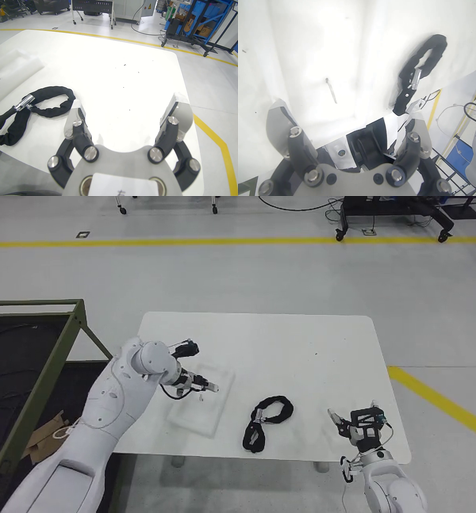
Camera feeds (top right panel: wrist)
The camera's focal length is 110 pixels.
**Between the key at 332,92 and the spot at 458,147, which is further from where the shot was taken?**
spot at 458,147

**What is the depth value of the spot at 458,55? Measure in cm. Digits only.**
36.5

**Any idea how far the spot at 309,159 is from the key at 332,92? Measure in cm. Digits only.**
15.2

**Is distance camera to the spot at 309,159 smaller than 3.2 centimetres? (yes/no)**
No

